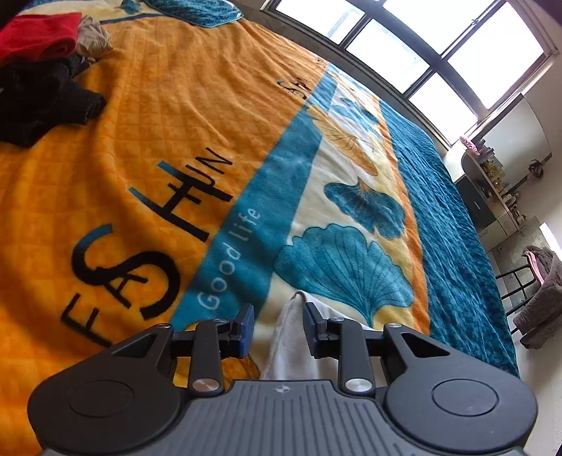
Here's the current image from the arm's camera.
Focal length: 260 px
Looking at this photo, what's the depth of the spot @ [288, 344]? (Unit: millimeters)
180 millimeters
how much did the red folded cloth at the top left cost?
can't tell from a photo
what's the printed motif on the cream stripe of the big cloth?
It has fan-like shell shapes printed on it, some of them blue.
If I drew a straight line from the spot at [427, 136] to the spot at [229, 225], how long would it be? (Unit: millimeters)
1420 millimeters
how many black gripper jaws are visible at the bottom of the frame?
two
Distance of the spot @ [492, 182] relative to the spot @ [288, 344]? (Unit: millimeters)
2492 millimeters
